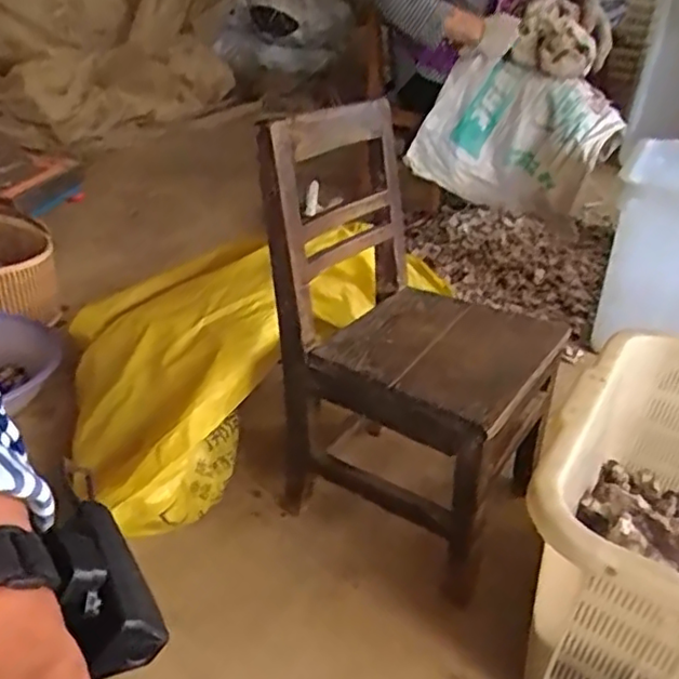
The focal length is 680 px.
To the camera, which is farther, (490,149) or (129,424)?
(490,149)

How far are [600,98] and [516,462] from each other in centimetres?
93.1

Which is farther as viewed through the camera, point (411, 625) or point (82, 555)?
point (411, 625)

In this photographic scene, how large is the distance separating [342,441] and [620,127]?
97.9 centimetres

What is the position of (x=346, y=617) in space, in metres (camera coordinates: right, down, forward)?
(0.008, 0.307, 0.748)

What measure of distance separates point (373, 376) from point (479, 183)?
1022 mm

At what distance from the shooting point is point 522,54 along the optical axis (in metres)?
1.525

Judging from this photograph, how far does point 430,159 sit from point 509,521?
3.451ft

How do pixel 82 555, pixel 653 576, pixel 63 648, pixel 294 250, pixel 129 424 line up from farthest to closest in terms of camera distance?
pixel 129 424 > pixel 294 250 > pixel 653 576 > pixel 82 555 > pixel 63 648

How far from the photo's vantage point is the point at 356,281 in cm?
108.9

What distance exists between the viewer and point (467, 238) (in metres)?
1.583

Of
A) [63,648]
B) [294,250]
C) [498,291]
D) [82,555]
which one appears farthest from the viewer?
[498,291]

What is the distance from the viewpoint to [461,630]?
79.3cm

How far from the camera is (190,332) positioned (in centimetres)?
91.5

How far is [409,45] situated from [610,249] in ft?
2.312

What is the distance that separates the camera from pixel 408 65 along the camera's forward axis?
170.7cm

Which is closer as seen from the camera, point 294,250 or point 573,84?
point 294,250

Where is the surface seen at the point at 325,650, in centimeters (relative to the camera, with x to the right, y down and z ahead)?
(-1.4, 33.2, 72.3)

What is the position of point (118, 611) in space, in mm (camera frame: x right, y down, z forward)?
(-86, 106, 264)

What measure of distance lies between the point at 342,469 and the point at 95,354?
0.410 meters

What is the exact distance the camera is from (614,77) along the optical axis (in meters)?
2.030

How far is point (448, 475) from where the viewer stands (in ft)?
3.041

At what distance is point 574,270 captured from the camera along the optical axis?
1573 millimetres
